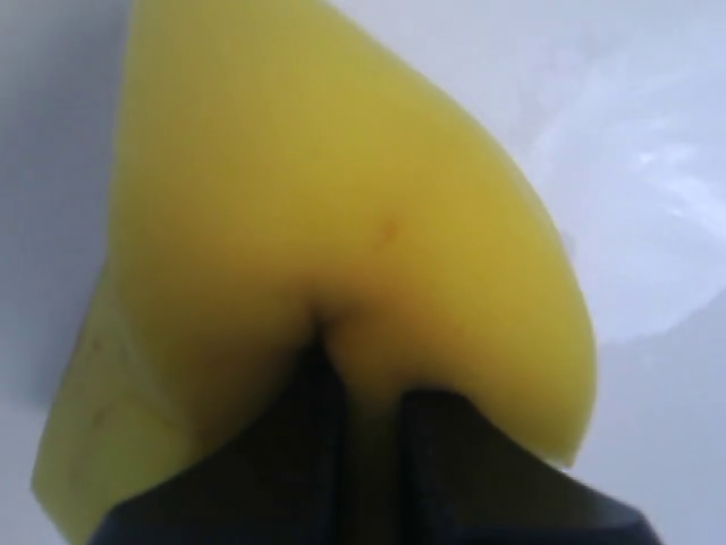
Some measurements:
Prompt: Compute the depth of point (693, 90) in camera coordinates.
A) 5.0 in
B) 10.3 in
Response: A

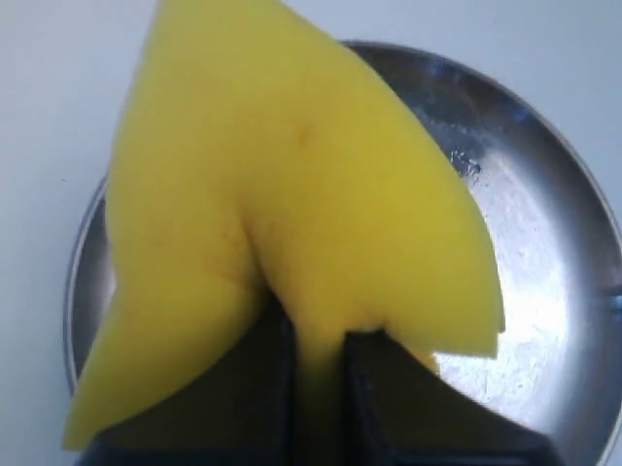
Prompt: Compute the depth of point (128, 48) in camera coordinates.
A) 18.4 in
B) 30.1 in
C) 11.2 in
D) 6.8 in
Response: C

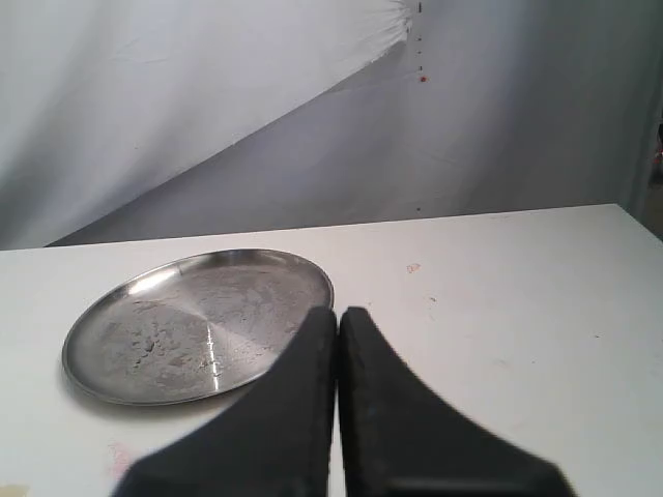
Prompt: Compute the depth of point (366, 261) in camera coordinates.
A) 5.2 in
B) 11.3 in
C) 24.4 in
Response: C

